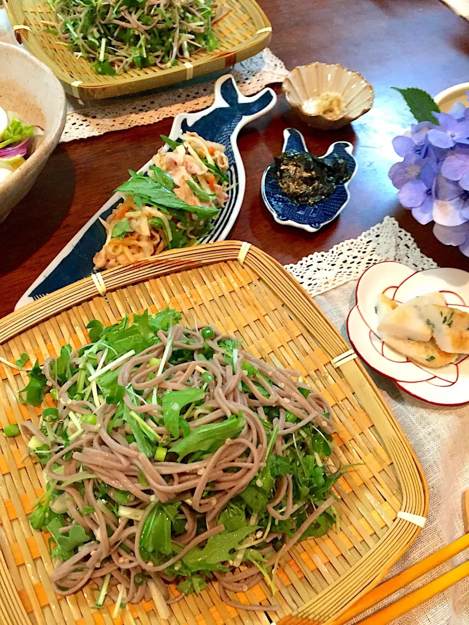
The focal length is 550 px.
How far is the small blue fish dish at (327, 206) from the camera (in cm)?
45.8
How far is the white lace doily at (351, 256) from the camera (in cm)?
45.0
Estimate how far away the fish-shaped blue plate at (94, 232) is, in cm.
45.7
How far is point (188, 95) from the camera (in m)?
0.527
